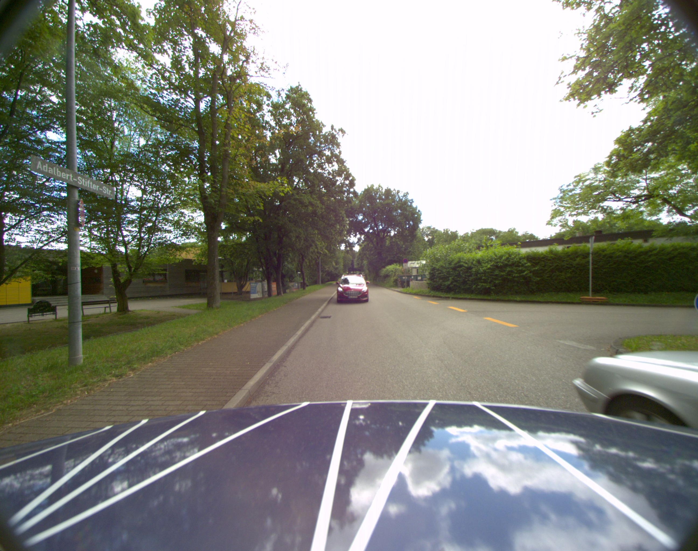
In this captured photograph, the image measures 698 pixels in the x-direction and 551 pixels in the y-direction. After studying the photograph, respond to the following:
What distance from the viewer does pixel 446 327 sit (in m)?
7.62

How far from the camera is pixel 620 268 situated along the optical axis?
11507 millimetres

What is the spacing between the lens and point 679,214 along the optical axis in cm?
1566

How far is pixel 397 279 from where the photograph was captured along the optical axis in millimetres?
28814

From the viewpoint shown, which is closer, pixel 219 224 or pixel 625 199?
pixel 219 224

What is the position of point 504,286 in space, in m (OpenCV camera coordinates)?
(8.69, 0.46, 13.85)

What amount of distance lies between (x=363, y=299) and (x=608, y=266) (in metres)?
12.0

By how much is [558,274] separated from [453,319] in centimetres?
821

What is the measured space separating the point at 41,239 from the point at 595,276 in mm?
25068

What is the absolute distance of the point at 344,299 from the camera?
1380 centimetres

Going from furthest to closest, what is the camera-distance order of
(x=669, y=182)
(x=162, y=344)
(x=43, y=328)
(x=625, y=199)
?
(x=625, y=199)
(x=669, y=182)
(x=43, y=328)
(x=162, y=344)

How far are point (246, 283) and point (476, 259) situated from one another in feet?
91.5

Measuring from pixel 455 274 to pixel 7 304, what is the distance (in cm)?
2828

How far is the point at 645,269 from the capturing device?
11.2 meters

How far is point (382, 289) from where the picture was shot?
94.2ft

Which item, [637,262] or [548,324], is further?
[637,262]

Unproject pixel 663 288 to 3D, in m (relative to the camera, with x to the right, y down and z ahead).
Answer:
(14.20, 0.46, 11.11)

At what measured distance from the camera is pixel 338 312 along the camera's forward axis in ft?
37.3

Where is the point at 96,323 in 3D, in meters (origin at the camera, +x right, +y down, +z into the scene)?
(-12.92, 2.30, 12.45)

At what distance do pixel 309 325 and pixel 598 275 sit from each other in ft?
46.1

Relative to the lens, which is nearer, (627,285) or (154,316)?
(627,285)

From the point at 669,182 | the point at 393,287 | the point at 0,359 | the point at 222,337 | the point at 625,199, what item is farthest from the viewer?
the point at 393,287

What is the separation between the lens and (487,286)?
1405cm
